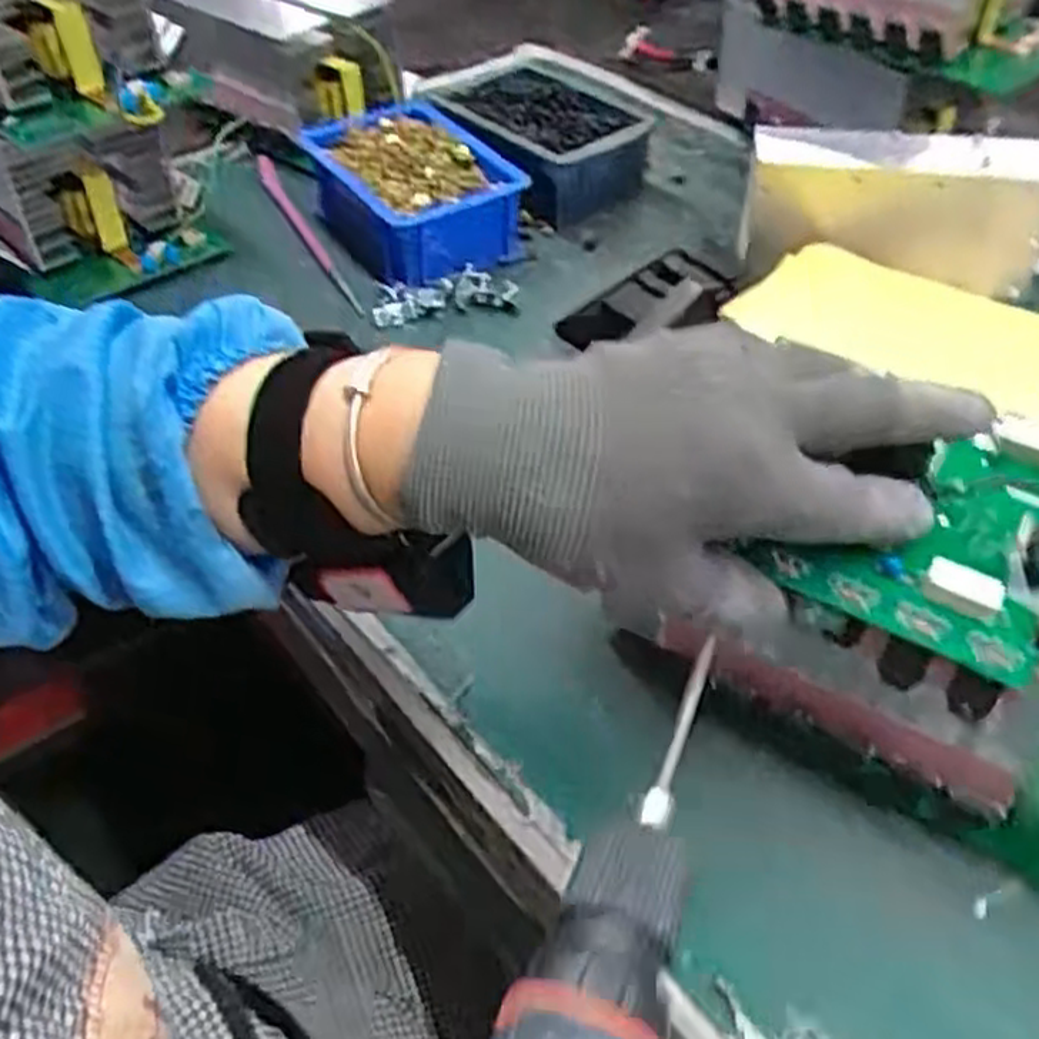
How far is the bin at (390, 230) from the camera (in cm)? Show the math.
Edge pixels: (318, 184), (530, 184)
Actual size ~ 13.6 cm
Apparent size = 530 - 318 = 212 px
Focal length ~ 990 px
Depth = focal length * actual size / apparent size = 990 * 13.6 / 212 = 63.5 cm
